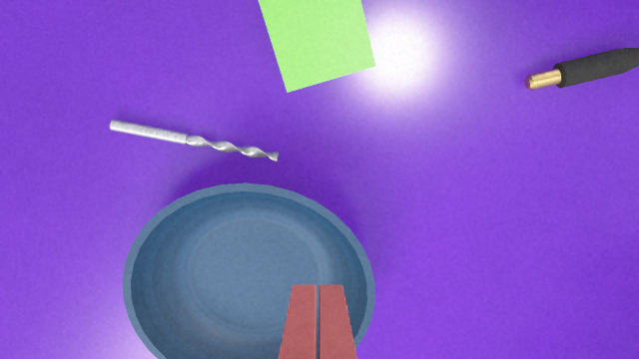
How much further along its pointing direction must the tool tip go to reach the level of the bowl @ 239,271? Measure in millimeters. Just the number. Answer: 47
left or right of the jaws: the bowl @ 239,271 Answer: left
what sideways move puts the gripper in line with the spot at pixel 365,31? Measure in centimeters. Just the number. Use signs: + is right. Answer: +1.3
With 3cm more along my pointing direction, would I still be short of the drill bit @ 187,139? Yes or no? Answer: Yes.
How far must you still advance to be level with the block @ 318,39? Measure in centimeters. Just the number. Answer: 1.7
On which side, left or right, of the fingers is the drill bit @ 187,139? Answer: left
